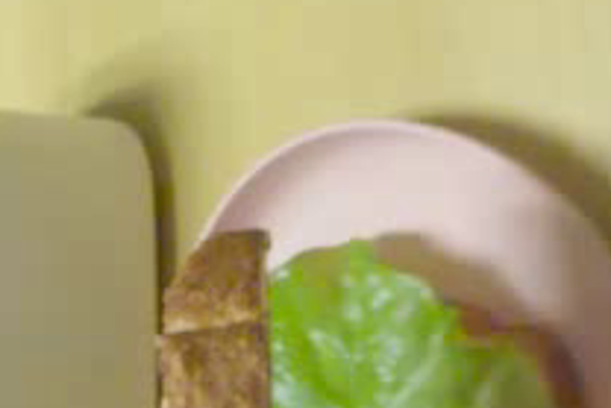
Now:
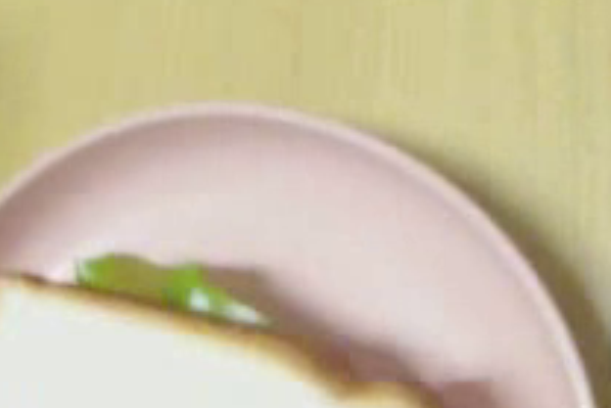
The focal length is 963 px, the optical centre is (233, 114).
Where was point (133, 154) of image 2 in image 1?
[305, 164]
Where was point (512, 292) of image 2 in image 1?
[587, 257]
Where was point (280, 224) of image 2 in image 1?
[418, 206]
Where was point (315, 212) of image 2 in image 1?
[452, 188]
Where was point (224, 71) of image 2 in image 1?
[374, 72]
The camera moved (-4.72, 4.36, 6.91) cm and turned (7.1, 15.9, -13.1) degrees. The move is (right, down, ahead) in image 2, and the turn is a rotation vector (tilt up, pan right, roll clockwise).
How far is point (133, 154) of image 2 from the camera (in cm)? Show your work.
In image 1: (305, 164)
Lens distortion: too large to triangulate
Estimated depth ≈ 26.7 cm
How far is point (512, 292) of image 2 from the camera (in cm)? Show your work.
In image 1: (587, 257)
Lens distortion: too large to triangulate
Estimated depth ≈ 19.6 cm
